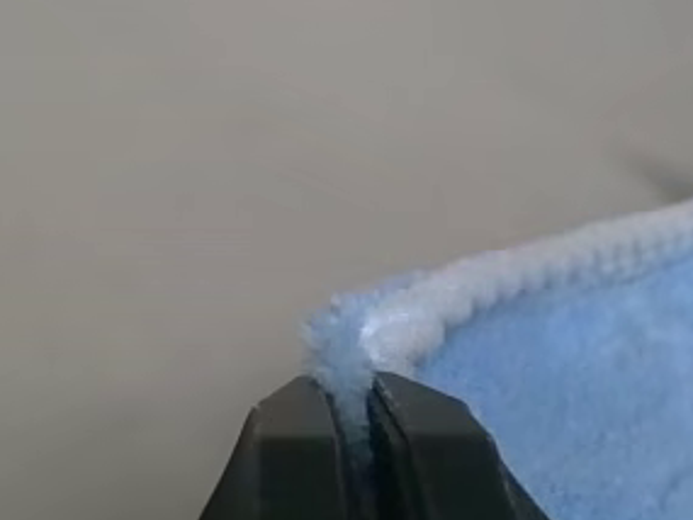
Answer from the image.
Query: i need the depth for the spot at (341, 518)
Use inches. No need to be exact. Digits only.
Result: 3
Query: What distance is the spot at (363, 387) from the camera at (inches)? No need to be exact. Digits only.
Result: 4
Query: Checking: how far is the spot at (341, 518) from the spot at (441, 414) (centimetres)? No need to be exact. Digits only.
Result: 2
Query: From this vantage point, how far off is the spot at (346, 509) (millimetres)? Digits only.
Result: 70
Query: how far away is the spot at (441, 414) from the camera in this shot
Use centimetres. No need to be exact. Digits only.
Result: 8
